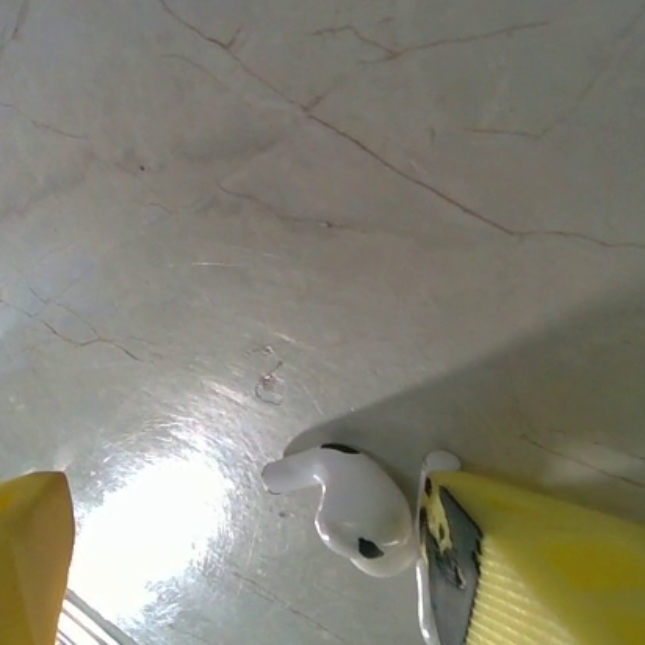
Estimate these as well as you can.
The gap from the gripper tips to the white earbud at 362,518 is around 2.4 cm.
